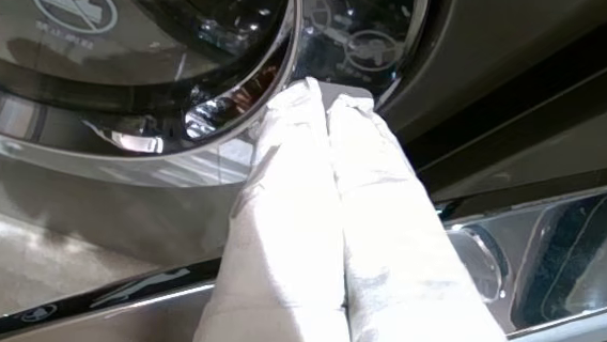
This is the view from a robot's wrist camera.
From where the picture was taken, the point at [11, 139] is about 0.552m away.
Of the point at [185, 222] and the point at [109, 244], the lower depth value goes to the point at [185, 222].
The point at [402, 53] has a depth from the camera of 0.391m.
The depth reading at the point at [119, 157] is 0.535m.
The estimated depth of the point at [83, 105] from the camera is 0.539m.
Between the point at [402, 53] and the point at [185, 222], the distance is 0.414m.
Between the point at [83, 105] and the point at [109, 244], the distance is 0.409m.
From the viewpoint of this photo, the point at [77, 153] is 0.543m away.
